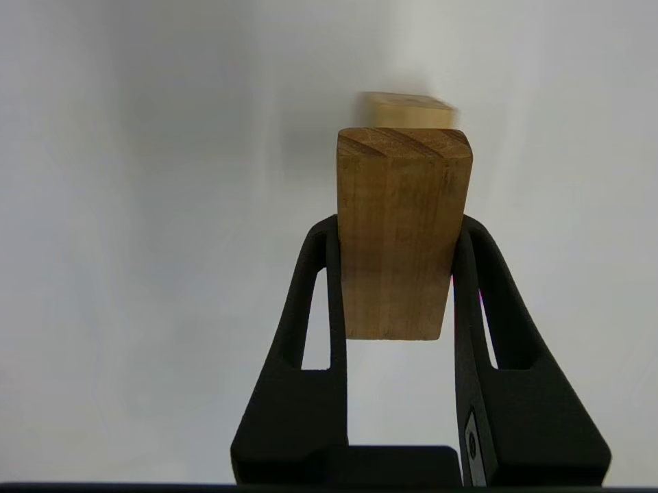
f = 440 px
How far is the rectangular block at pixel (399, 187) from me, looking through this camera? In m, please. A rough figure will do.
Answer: Approx. 0.12 m.
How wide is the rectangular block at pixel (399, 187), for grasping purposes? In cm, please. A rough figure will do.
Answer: Approx. 3 cm.
